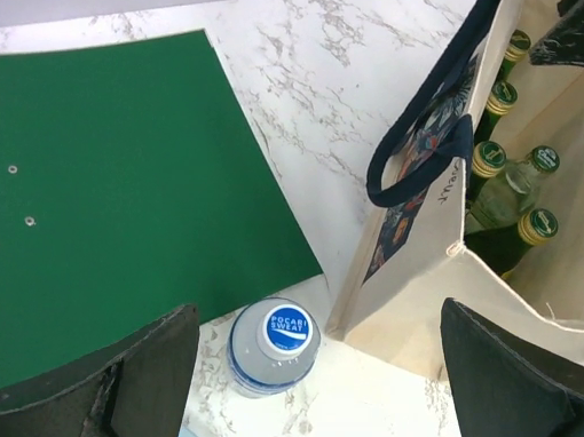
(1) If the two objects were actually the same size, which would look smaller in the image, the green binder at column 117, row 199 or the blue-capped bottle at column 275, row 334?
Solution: The green binder
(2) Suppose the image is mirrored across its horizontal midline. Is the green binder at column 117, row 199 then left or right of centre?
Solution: Left
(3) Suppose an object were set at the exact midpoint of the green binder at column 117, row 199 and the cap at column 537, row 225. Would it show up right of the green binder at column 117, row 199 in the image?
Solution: Yes
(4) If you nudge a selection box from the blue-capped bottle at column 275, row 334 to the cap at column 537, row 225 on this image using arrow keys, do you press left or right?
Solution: Right
